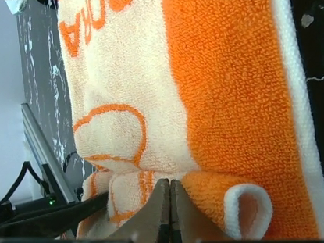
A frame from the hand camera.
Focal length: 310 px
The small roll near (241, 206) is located 4 centimeters from the end effector's fingertips.
